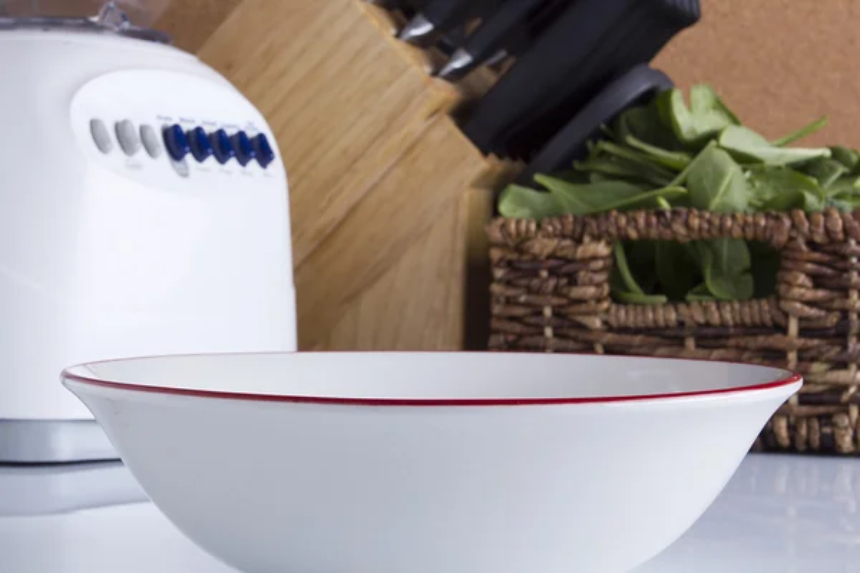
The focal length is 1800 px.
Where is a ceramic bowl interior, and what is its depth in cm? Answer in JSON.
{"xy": [432, 376], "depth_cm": 64.4}
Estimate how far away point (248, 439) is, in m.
0.502
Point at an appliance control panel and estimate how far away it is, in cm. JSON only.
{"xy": [174, 131], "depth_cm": 77.2}
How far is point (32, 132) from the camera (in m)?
0.737
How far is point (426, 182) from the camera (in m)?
0.887
